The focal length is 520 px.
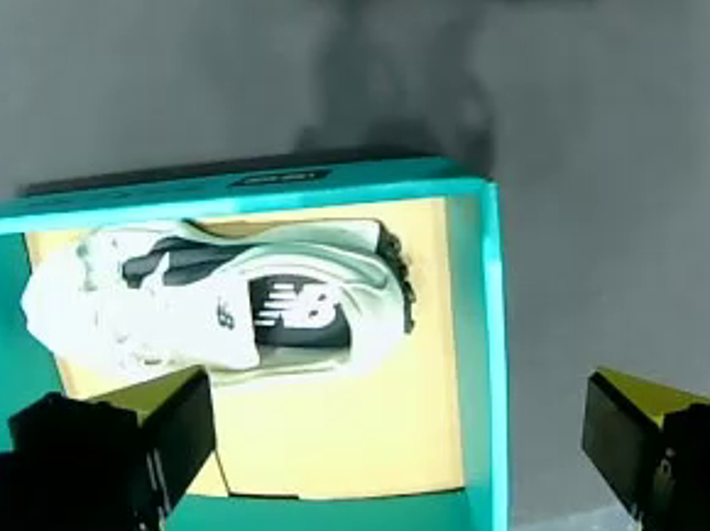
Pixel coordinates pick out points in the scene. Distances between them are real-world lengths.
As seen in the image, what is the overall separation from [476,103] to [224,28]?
192mm

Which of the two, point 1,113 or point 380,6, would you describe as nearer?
point 380,6

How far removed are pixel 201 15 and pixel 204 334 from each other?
0.738 feet

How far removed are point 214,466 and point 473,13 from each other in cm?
43.0

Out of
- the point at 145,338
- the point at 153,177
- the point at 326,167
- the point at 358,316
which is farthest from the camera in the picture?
the point at 153,177

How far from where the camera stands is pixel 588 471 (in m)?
0.427

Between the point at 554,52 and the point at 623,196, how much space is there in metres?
0.124

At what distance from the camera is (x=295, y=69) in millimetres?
346

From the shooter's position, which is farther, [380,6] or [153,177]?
[153,177]

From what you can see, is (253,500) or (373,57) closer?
(373,57)

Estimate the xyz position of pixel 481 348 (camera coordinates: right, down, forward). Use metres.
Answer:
(0.068, 0.047, 0.276)

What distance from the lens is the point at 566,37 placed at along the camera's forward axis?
32.9 cm

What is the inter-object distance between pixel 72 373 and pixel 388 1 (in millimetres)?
412

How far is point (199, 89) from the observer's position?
353 millimetres

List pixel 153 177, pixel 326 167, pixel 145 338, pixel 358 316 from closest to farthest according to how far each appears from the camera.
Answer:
pixel 358 316
pixel 145 338
pixel 326 167
pixel 153 177

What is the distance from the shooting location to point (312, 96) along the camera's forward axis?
35.1cm

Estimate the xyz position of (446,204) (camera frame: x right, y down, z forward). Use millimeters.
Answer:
(64, -43, 359)

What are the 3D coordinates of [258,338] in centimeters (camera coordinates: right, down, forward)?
(-6.5, 5.0, 34.1)

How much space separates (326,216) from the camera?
36.9 cm

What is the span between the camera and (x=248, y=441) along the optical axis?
42.4 cm

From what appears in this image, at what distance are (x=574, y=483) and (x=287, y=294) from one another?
32.4cm

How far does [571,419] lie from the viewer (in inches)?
16.21

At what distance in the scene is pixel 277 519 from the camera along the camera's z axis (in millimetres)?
412
